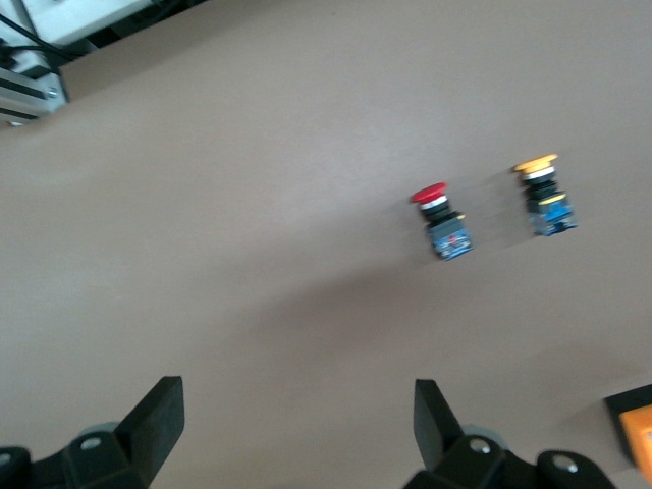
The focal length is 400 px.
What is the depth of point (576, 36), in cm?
40.6
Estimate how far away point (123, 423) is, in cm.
11.6
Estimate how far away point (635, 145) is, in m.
0.415
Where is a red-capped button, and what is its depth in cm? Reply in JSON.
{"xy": [435, 191], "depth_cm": 40.6}
